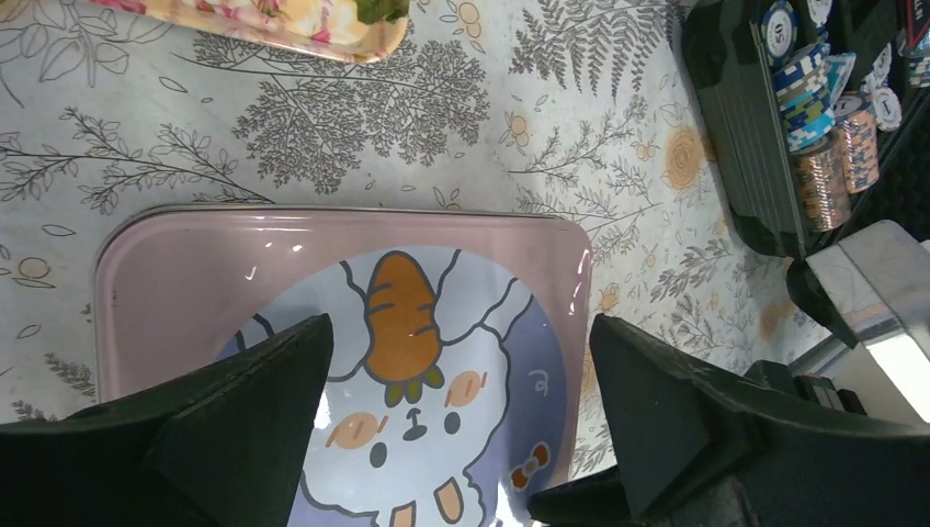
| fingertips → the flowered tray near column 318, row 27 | 135 millimetres |
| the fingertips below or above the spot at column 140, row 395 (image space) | above |
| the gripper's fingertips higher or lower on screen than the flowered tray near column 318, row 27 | lower |
